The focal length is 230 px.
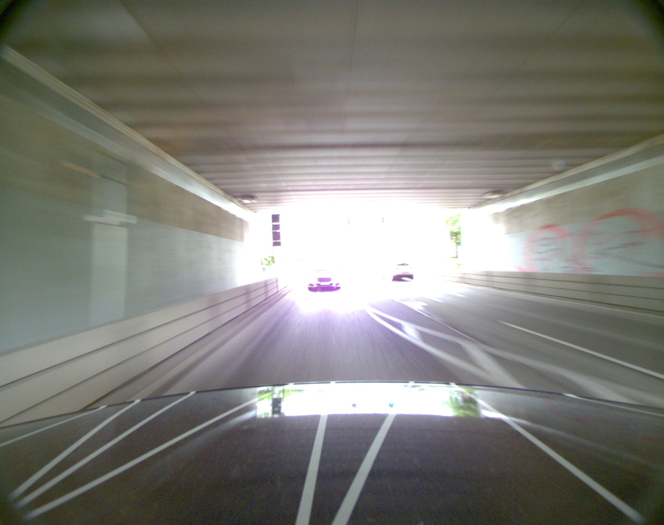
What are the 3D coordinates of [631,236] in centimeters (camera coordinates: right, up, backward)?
(955, 91, -748)

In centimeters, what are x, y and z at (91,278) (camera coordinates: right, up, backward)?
(-487, -26, -470)

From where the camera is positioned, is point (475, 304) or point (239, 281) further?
point (239, 281)

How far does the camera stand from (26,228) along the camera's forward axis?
3717mm

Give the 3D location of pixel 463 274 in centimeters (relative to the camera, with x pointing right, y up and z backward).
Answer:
(705, -54, -1259)

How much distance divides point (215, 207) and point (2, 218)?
685cm

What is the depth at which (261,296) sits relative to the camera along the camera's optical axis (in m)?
8.33

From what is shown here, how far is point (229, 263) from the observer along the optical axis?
37.0 feet

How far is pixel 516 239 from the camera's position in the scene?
12.0m

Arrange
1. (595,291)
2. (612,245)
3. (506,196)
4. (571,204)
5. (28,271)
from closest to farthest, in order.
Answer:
(28,271)
(595,291)
(612,245)
(571,204)
(506,196)

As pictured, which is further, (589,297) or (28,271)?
(589,297)

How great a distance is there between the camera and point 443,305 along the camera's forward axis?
8350mm

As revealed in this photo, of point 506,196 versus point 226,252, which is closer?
point 226,252

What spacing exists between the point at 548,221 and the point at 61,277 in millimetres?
15679

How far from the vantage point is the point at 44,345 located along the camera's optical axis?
389 centimetres

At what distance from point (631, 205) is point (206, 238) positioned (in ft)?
48.2

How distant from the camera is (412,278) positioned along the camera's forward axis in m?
15.6

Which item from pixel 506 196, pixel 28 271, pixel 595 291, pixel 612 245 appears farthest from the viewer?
pixel 506 196

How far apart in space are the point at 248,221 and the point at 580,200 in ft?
51.0

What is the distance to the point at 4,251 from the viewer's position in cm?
344

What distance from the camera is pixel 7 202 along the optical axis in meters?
3.49

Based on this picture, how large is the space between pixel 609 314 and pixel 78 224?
12144 mm

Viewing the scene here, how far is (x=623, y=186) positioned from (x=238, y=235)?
15.5 m
